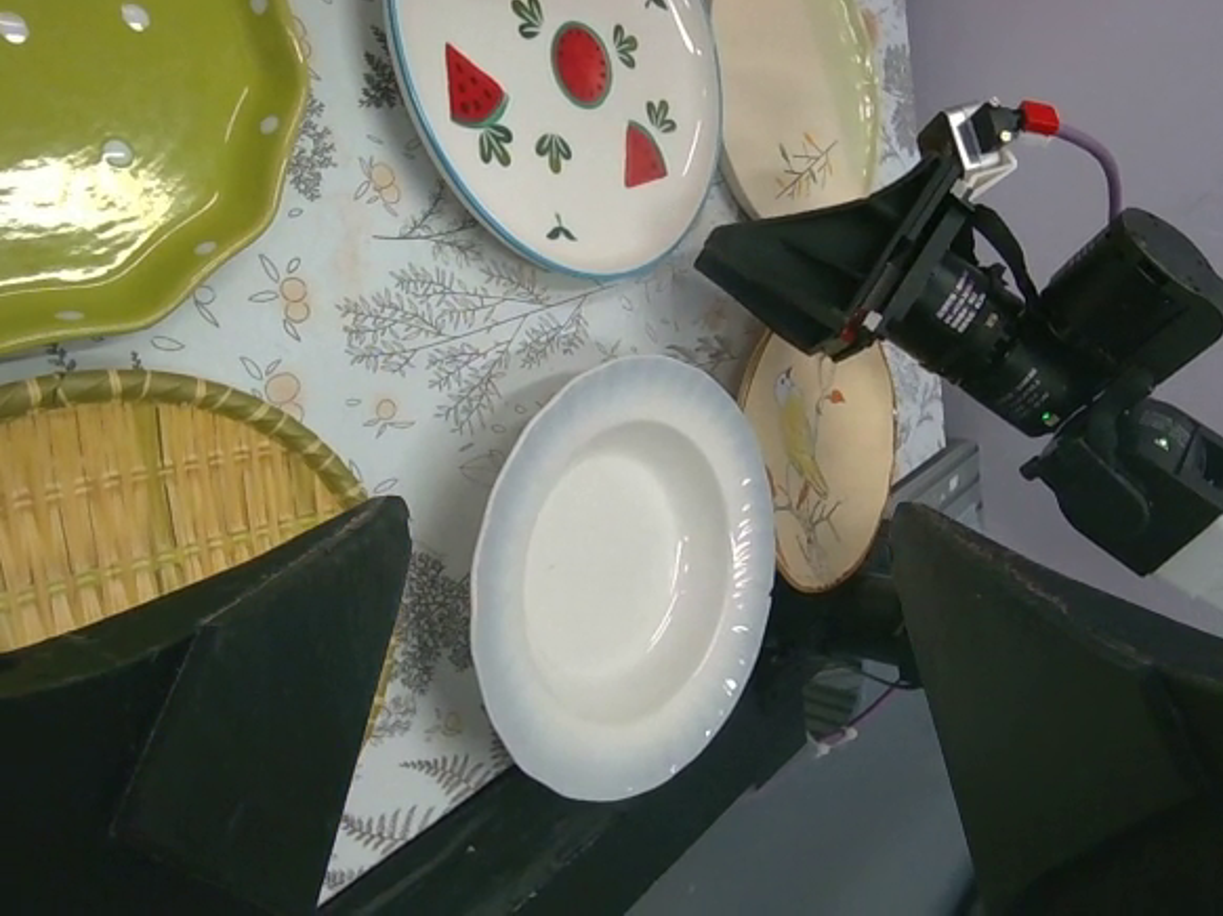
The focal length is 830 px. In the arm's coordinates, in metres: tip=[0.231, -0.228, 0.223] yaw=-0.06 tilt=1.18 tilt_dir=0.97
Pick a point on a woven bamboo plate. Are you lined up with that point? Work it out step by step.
Woven bamboo plate: at (148, 484)
Going straight down, the gripper lands at: (209, 486)
Offset right in the image ≈ -0.017 m
Offset up in the image ≈ 0.001 m
Image right, in the arm's axes = (cos(yaw), sin(yaw)) = (cos(-0.06), sin(-0.06)) = (0.998, -0.060)
Image up, in the arm's axes = (-sin(yaw), cos(yaw)) = (0.060, 0.998)
Move = offset right · image right + offset up · image up = -0.017 · (0.998, -0.060) + 0.001 · (0.060, 0.998) = (-0.017, 0.002) m
Target = tip + move = (0.231, -0.228) + (-0.017, 0.002) = (0.214, -0.226) m
Length of the move = √((-0.017)² + 0.002²) = 0.017 m
Lined up (within 0.02 m)? 0.017 < 0.02, so yes
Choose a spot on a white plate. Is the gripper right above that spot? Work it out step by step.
White plate: at (623, 570)
Going straight down, the gripper lands at: (209, 486)
Offset right in the image ≈ 0.204 m
Offset up in the image ≈ -0.049 m
Image right, in the arm's axes = (cos(yaw), sin(yaw)) = (cos(-0.06), sin(-0.06)) = (0.998, -0.060)
Image up, in the arm's axes = (-sin(yaw), cos(yaw)) = (0.060, 0.998)
Move = offset right · image right + offset up · image up = 0.204 · (0.998, -0.060) + (-0.049) · (0.060, 0.998) = (0.201, -0.061) m
Target = tip + move = (0.231, -0.228) + (0.201, -0.061) = (0.432, -0.289) m
Length of the move = √(0.201² + (-0.061)²) = 0.210 m
Lined up (within 0.02 m)? 0.210 ≥ 0.02, so no
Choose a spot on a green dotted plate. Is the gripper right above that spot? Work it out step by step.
Green dotted plate: at (152, 64)
Going straight down, the gripper lands at: (209, 486)
Offset right in the image ≈ -0.021 m
Offset up in the image ≈ 0.133 m
Image right, in the arm's axes = (cos(yaw), sin(yaw)) = (cos(-0.06), sin(-0.06)) = (0.998, -0.060)
Image up, in the arm's axes = (-sin(yaw), cos(yaw)) = (0.060, 0.998)
Move = offset right · image right + offset up · image up = -0.021 · (0.998, -0.060) + 0.133 · (0.060, 0.998) = (-0.013, 0.134) m
Target = tip + move = (0.231, -0.228) + (-0.013, 0.134) = (0.218, -0.094) m
Length of the move = √((-0.013)² + 0.134²) = 0.135 m
Lined up (within 0.02 m)? 0.135 ≥ 0.02, so no
